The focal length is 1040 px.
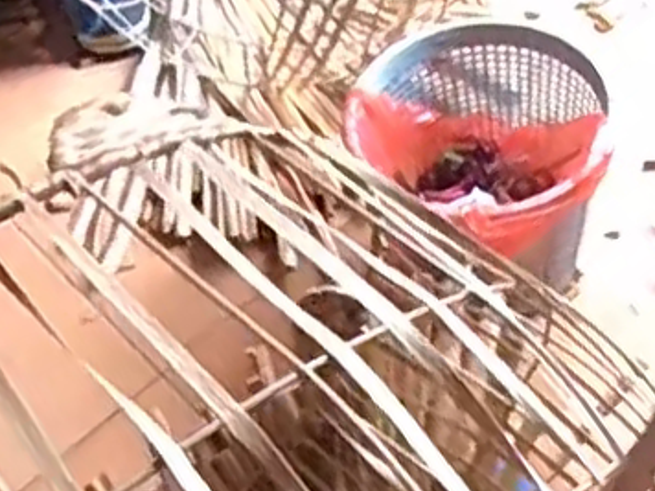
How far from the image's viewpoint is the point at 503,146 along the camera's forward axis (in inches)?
42.15

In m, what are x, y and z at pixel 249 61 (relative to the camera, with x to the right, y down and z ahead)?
(-0.093, -0.226, 1.300)

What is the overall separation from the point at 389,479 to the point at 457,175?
0.36 metres

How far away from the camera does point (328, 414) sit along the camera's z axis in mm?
824

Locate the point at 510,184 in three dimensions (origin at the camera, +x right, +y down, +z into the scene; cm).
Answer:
(18.3, -6.0, 102.5)

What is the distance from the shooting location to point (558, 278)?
3.359 ft

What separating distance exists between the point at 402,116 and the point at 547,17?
1.215ft

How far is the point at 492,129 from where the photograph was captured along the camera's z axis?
1.08 m

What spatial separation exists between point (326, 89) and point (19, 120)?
1.357ft

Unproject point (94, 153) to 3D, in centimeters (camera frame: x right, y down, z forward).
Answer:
(-10.3, -4.2, 49.2)

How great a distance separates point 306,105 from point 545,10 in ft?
1.10

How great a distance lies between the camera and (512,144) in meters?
1.06

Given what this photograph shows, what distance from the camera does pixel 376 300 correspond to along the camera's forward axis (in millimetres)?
427

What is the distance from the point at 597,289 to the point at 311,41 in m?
0.46

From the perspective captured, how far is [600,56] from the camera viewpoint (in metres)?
1.27

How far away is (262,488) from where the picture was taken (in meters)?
0.86

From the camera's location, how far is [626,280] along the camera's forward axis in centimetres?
104.7

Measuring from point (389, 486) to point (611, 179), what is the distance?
0.47 metres
